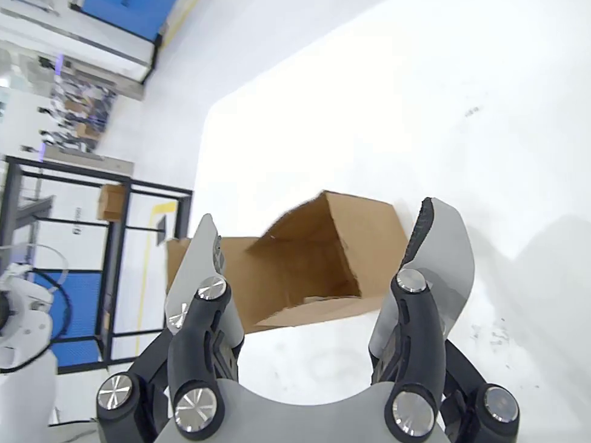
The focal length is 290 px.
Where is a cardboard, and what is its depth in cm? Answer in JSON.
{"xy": [111, 194], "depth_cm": 122.0}
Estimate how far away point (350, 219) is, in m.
0.200
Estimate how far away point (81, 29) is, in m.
3.180
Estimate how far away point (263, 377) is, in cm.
37.5
